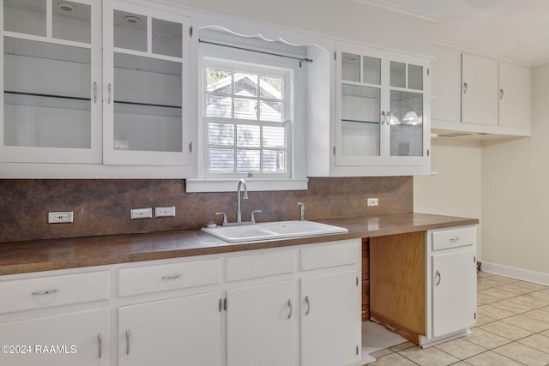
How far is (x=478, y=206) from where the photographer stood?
182 inches

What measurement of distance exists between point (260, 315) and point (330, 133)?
4.56 feet

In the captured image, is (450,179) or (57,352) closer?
(57,352)

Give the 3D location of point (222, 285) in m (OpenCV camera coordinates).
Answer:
(-0.27, 0.52, 1.87)

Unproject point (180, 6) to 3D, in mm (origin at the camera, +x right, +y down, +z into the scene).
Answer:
(-554, -1041, 2152)

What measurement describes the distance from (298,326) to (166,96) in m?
1.54

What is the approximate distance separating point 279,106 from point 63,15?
5.14 ft

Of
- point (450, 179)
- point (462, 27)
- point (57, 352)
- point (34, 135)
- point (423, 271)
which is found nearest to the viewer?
point (57, 352)

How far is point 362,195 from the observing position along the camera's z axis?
3.18m

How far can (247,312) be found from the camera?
1.94m

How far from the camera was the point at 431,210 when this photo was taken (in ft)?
13.1

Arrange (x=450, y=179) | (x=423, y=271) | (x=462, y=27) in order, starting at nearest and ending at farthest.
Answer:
(x=423, y=271), (x=462, y=27), (x=450, y=179)

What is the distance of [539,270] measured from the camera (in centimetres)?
416

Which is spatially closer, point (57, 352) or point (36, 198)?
point (57, 352)

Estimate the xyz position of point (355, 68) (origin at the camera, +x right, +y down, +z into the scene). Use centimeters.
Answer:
(62, -87, 278)

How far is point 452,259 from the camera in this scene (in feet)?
8.86

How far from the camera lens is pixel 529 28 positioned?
10.5 feet

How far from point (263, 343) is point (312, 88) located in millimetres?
1885

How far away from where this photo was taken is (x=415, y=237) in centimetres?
269

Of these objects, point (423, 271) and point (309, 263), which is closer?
point (309, 263)

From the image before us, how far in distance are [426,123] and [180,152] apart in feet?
6.87

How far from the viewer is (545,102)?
410cm

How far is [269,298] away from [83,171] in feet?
3.96
